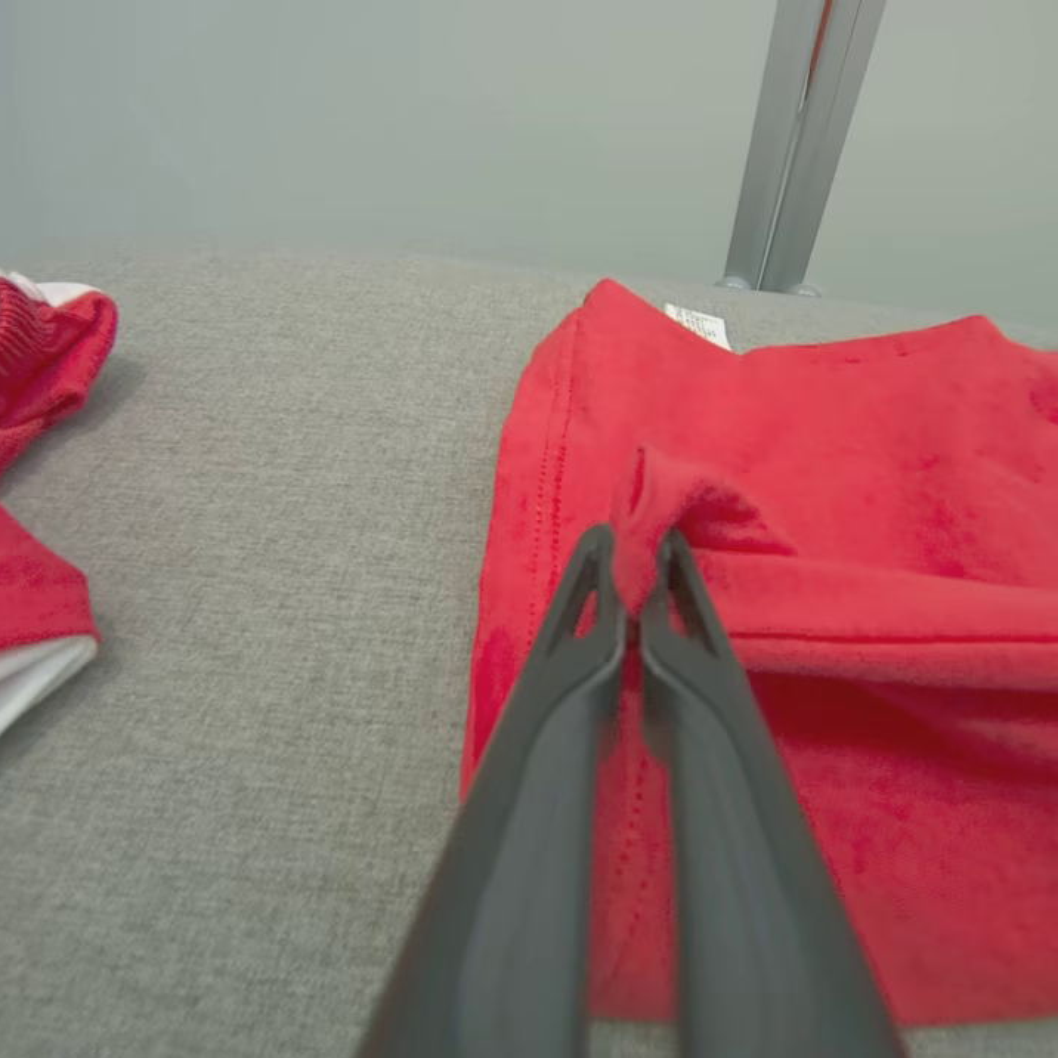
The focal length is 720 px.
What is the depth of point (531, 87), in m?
0.558
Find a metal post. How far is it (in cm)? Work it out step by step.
Position in the image: (800, 147)
Endpoints: (750, 131), (843, 151)
Span in pixels = sqrt((843 - 750)^2 + (151 - 131)^2) = 95 px
Real span: about 7.6 cm
Distance from the camera = focal length * real span / span in pixels = 720 * 7.6 / 95 = 57.6 cm
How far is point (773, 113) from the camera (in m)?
0.561
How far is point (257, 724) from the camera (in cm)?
15.0
